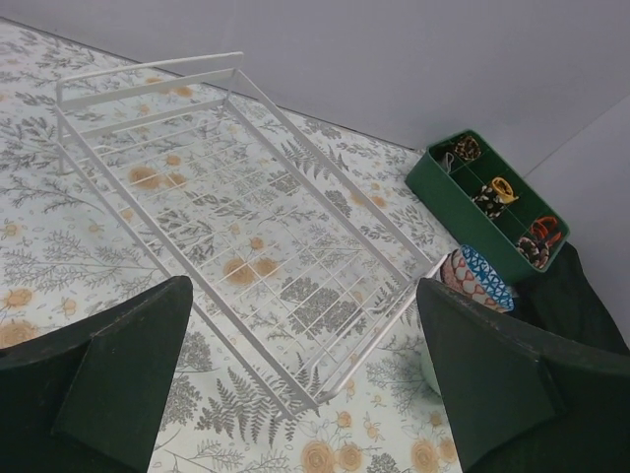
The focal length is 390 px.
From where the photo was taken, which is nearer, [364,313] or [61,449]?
[61,449]

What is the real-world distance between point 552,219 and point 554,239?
0.055 meters

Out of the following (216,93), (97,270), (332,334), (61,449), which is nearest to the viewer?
(61,449)

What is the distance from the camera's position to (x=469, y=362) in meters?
0.104

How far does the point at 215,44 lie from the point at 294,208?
0.318 m

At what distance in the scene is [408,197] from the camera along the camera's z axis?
2.477 ft

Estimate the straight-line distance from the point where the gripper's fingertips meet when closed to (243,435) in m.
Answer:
0.315

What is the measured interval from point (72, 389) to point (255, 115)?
2.191ft

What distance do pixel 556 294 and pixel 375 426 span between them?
47.1cm

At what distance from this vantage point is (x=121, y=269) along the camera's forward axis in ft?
1.433

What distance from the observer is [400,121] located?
833 mm

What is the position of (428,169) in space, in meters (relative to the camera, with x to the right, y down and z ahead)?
(0.227, -0.131, 0.722)

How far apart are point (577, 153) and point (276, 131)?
2.363 feet

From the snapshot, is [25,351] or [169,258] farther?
[169,258]

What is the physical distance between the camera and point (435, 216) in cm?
75.5

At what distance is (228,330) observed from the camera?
0.452 meters

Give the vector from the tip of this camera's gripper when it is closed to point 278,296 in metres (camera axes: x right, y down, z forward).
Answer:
(-0.037, 0.055, 0.358)

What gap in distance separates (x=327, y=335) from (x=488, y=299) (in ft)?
0.750

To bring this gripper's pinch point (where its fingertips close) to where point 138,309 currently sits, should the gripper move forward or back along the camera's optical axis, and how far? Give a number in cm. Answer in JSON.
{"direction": "back", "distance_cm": 4.3}

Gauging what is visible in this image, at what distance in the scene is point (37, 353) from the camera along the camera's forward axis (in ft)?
0.248

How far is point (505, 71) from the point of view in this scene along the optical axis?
752mm

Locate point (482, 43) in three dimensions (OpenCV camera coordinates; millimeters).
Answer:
(322, -360, 701)

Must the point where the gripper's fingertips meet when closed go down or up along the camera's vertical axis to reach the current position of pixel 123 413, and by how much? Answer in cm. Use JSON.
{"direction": "down", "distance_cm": 2.6}

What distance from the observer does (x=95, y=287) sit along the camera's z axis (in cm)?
41.5

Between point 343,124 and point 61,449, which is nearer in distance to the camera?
point 61,449

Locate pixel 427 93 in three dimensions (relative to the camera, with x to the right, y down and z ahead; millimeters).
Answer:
(244, -298, 779)

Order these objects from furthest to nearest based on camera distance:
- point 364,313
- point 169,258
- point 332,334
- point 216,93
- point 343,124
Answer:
point 343,124, point 216,93, point 364,313, point 332,334, point 169,258
